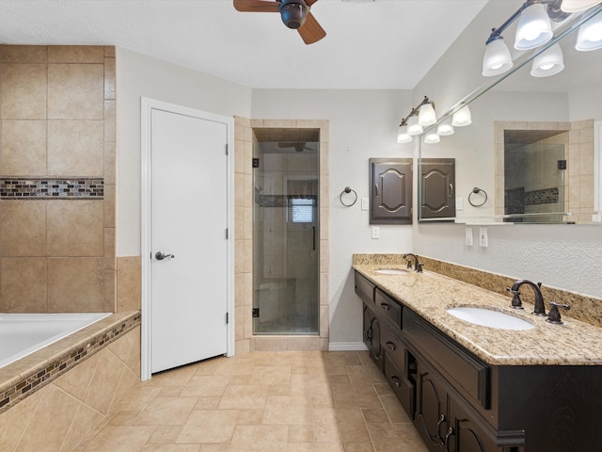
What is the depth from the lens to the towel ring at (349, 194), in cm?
271.5
